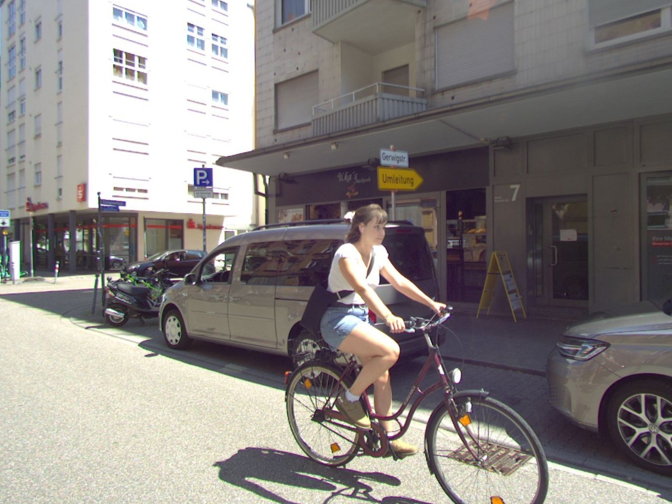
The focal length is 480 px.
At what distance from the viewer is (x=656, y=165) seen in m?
7.65

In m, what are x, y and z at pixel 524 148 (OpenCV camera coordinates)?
(3.59, -1.91, 9.04)

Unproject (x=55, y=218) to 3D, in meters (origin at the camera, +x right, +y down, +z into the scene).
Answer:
(-15.39, -1.80, 26.88)

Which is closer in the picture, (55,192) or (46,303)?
(46,303)

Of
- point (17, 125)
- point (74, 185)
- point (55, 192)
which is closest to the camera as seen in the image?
point (74, 185)

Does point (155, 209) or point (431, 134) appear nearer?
point (431, 134)

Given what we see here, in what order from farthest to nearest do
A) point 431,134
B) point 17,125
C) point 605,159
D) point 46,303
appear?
point 17,125
point 46,303
point 431,134
point 605,159

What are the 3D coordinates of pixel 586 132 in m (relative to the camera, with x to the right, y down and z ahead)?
(4.42, -2.05, 8.38)

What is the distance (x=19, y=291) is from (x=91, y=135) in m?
8.42

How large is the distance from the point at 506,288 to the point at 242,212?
22324mm

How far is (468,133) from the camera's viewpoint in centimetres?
914

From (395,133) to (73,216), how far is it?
84.6 feet

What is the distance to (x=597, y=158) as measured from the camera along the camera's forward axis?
27.1 feet

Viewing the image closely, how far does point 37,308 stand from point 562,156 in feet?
41.7

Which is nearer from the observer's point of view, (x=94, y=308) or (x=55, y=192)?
(x=94, y=308)

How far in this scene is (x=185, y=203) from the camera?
2639cm

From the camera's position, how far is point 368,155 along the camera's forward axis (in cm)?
1114

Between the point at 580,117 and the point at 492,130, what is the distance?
1467 millimetres

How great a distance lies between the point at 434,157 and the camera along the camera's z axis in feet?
24.8

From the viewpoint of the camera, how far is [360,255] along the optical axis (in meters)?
3.33

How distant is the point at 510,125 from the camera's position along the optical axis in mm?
8605

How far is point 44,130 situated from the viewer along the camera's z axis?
2739cm

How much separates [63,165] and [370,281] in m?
26.9
